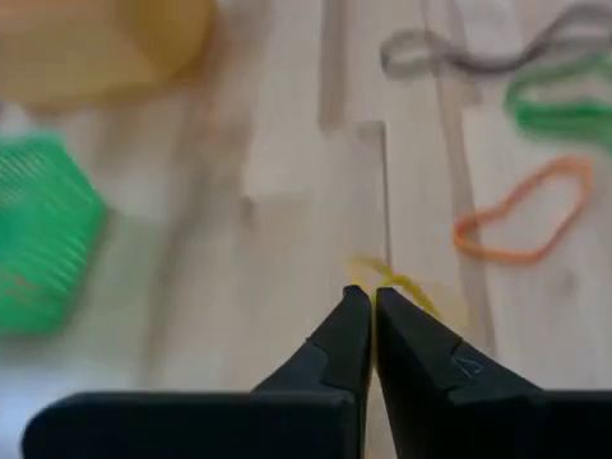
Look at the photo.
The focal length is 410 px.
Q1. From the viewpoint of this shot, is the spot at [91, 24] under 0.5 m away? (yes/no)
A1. yes

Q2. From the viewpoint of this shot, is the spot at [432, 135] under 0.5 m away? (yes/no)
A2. yes

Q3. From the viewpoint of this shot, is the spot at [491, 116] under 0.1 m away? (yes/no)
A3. no

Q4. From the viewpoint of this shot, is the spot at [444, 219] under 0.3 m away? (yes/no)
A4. yes

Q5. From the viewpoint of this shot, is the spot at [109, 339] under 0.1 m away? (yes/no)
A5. no

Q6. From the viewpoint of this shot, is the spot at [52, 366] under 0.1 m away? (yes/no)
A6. no

